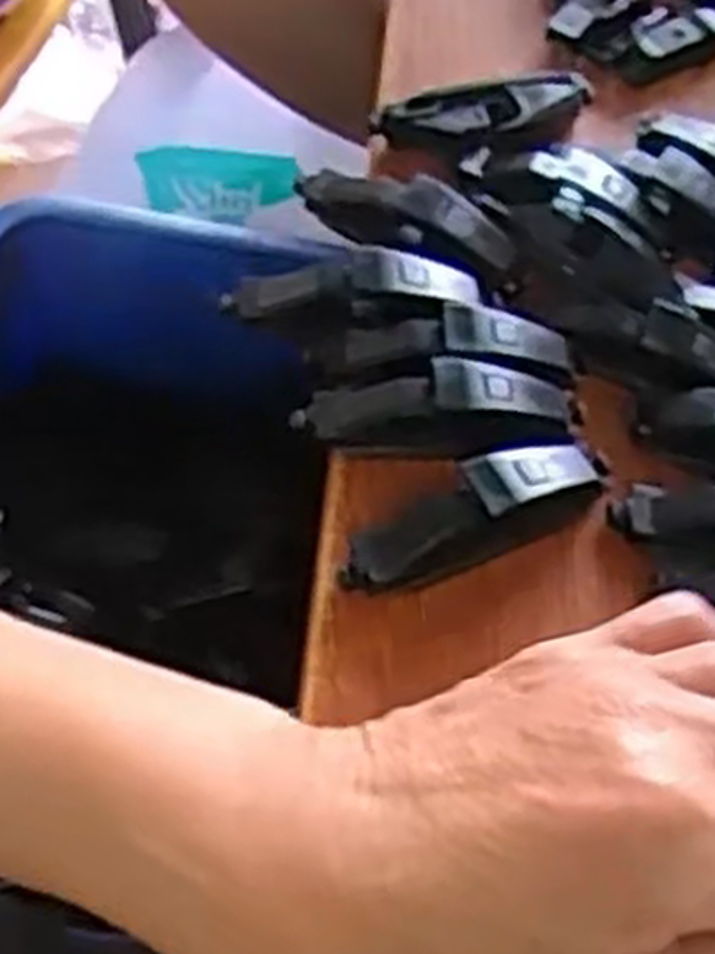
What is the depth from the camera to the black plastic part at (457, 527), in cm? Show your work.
Opposite edges: (339, 574), (601, 462)
True size parallel to the image plane ≈ 7.6 cm
Size in the image = √((601 − 339)² + (574 − 462)²) = 285 px
Focal length ≈ 1400 px
Distance = focal length × true size / size in the image = 1400 × 7.6 / 285 = 37.3 cm
